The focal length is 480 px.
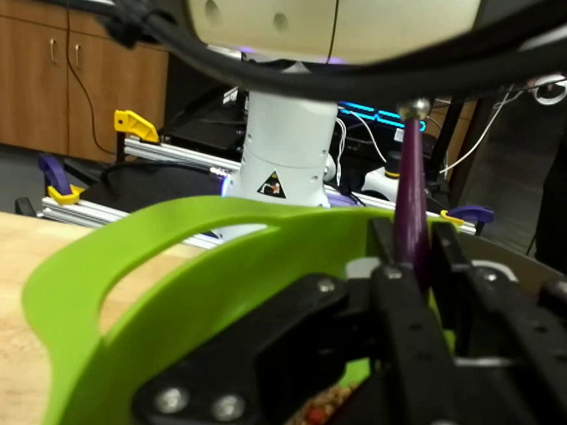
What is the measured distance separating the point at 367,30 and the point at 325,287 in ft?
0.238

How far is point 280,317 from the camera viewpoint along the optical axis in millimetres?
108

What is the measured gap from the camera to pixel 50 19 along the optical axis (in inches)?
88.27

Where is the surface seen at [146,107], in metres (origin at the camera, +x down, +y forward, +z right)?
(-0.509, 2.373, -0.656)

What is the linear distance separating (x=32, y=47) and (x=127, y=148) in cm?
181.6

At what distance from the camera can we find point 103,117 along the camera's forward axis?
2426 mm

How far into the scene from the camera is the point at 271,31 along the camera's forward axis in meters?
0.136

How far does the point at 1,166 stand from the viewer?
2494mm

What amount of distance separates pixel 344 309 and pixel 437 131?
1062 millimetres

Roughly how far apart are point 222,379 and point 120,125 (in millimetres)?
819

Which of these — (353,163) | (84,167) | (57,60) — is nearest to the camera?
(84,167)

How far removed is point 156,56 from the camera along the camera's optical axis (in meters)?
2.257

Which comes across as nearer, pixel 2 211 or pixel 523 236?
pixel 2 211

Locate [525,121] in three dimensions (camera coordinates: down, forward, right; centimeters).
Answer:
(-45.6, 228.3, 120.7)

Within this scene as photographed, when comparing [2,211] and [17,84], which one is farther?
[17,84]

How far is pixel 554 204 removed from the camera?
147.0 centimetres

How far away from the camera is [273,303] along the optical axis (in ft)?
0.376

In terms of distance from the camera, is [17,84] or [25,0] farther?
[17,84]

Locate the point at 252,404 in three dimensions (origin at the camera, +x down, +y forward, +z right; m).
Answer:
(0.034, 0.086, -0.005)

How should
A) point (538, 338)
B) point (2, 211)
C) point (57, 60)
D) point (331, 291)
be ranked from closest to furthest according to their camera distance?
point (538, 338), point (331, 291), point (2, 211), point (57, 60)

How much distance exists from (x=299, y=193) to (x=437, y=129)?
0.625 meters

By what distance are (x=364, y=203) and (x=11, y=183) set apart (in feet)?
6.876

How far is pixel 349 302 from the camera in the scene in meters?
0.122
